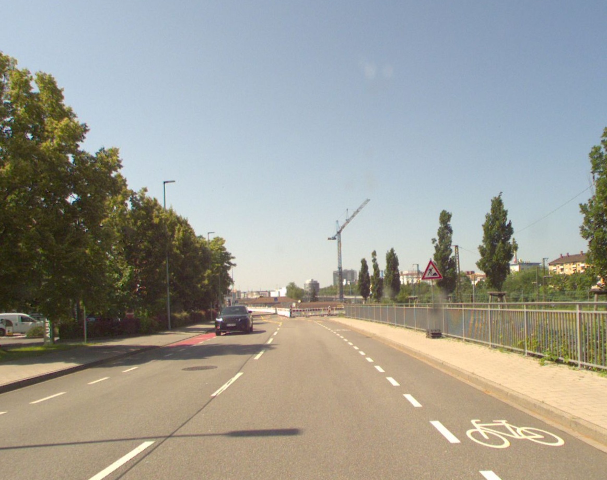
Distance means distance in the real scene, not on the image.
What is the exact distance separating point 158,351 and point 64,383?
324 inches

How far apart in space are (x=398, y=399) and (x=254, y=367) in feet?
17.6

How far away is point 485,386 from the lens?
8.67 metres

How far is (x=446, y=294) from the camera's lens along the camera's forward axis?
2509cm

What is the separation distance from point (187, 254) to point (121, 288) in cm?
1506

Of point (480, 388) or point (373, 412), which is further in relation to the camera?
point (480, 388)

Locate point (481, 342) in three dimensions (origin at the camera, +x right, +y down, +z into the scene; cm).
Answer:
(586, 330, 1589)

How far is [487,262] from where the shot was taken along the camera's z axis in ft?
58.9

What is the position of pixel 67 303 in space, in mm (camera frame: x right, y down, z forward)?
(-9261, 2544, 20604)

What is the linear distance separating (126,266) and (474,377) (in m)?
28.9

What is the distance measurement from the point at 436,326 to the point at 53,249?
1427 centimetres

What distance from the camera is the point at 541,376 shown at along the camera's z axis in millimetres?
8514

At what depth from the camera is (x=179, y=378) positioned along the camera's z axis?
36.5 ft

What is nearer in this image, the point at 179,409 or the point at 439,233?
the point at 179,409

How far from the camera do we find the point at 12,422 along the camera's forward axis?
7.31 meters

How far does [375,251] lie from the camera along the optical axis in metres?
46.5

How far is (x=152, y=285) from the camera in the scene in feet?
116

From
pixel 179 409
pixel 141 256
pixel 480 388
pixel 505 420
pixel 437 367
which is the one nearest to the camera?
pixel 505 420

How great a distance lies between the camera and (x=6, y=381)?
11.3m

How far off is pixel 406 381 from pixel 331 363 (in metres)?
3.55

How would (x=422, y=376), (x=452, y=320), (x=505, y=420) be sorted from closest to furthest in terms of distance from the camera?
(x=505, y=420) → (x=422, y=376) → (x=452, y=320)

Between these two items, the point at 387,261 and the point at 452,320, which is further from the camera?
the point at 387,261

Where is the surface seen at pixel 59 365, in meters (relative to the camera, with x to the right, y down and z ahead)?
(-6.73, 3.50, 14.32)
